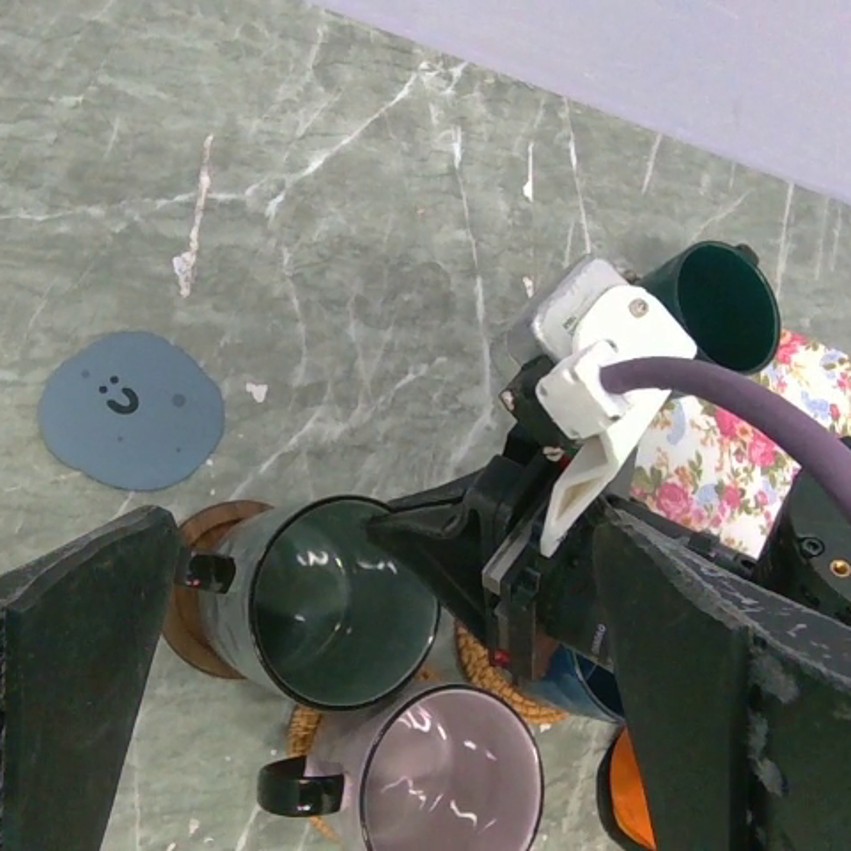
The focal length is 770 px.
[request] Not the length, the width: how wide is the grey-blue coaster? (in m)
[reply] roughly 0.087 m
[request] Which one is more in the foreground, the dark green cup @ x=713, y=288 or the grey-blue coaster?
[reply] the grey-blue coaster
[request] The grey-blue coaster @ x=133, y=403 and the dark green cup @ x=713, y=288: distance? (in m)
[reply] roughly 0.373 m
